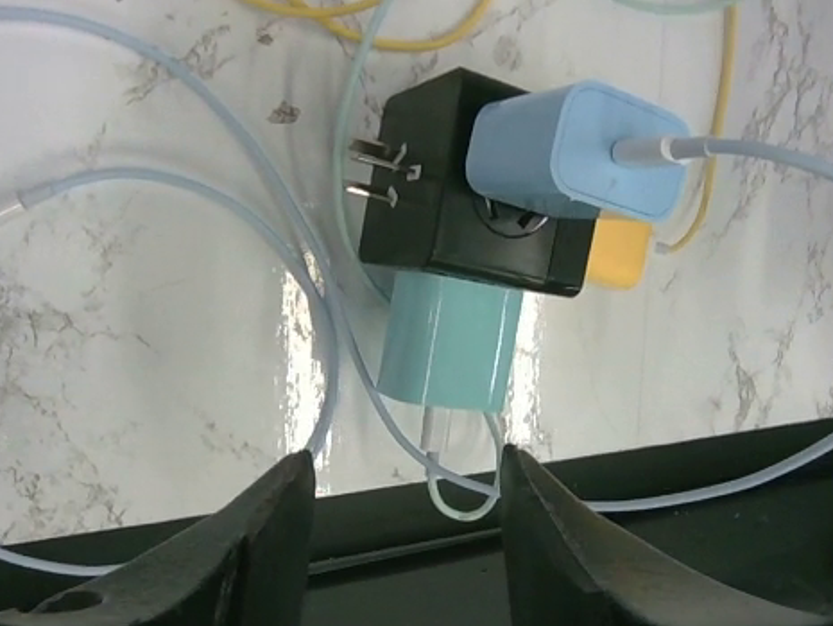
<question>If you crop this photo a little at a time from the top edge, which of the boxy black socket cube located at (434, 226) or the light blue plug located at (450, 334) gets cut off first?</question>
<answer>the boxy black socket cube</answer>
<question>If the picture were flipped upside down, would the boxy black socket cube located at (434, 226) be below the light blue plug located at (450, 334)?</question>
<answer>yes</answer>
